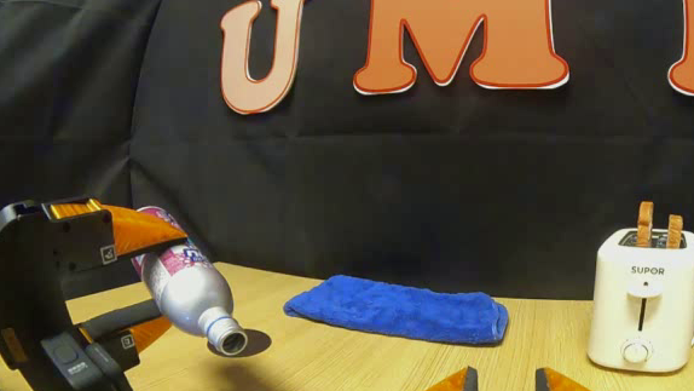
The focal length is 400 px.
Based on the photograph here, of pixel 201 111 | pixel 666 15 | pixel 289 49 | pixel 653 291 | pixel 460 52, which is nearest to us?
pixel 653 291

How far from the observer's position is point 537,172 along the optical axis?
556 millimetres

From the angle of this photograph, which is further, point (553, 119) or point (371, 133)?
point (371, 133)

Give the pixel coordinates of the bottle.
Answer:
(192, 299)

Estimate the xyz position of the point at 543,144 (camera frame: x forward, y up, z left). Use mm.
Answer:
(541, 93, -301)

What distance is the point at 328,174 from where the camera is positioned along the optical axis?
2.601ft

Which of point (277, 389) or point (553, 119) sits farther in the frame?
point (553, 119)

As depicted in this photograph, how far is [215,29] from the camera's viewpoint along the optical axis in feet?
3.278

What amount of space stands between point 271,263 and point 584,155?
74.2 centimetres

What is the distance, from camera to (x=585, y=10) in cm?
45.2

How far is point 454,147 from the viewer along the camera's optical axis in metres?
0.632

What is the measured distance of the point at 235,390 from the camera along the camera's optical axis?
16.17 inches

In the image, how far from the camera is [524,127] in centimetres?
55.5

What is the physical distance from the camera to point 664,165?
16.81 inches

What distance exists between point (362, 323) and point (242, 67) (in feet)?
2.419

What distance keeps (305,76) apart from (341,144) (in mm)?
195

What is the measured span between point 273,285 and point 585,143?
70.3cm

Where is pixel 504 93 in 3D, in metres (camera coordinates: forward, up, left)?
(0.563, 0.189, -0.242)
